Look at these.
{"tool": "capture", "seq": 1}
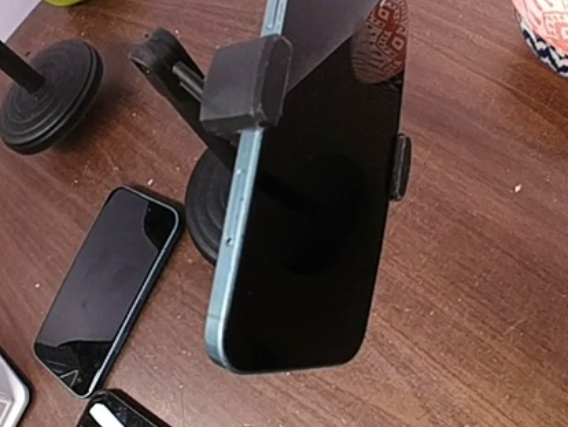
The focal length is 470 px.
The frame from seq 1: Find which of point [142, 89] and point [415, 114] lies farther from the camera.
point [142, 89]
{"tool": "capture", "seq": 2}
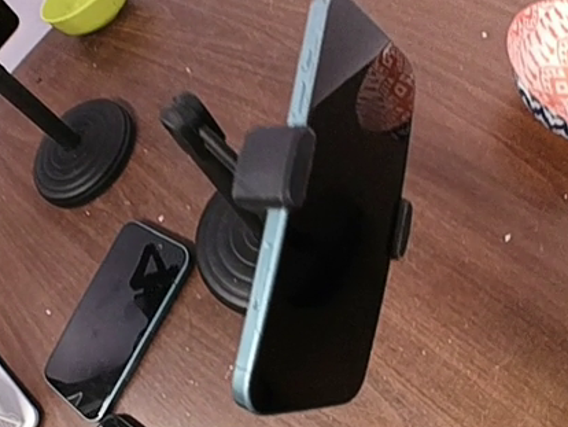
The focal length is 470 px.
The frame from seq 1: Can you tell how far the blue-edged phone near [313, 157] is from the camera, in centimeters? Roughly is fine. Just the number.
13
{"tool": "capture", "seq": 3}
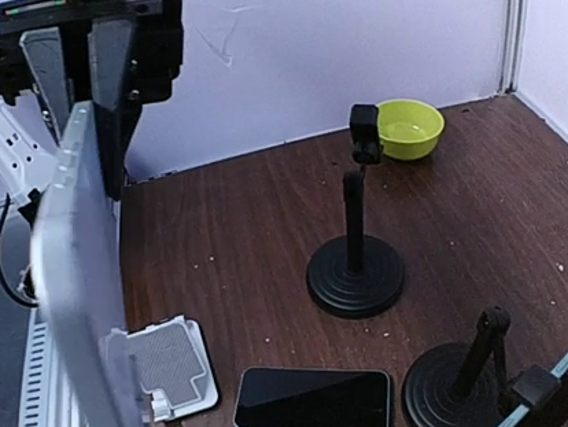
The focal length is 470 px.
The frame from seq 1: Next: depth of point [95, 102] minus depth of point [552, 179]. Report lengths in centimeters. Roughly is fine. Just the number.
14
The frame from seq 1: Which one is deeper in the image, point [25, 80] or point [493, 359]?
point [25, 80]
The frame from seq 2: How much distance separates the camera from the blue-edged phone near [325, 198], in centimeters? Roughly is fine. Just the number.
15
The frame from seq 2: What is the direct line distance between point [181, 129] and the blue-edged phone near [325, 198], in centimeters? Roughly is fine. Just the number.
7
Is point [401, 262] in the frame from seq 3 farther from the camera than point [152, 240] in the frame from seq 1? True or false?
True.
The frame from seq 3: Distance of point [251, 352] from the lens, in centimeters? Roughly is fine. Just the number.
47
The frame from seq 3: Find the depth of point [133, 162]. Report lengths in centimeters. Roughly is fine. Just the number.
76
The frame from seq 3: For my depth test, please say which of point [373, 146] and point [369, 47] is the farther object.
point [369, 47]
